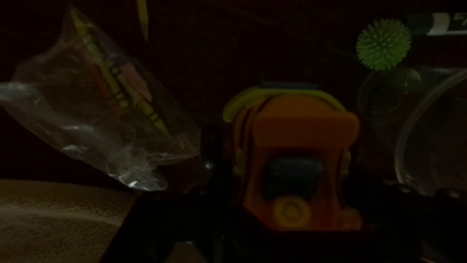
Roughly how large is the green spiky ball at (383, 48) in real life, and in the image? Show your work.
Physical size ~ 4.0 cm
Edge pixels: (383, 19), (383, 69)
Size in pixels = 69 - 19 = 50 px
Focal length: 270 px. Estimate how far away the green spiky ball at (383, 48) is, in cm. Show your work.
Distance = focal length * physical size / size in pixels = 270 * 4.0 / 50 = 21.6 cm
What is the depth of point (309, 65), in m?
0.24
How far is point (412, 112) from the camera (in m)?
0.16
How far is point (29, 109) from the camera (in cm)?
21.4
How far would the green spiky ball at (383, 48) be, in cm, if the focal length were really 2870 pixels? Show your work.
Distance = focal length * physical size / size in pixels = 2870 * 4.0 / 50 = 229.6 cm
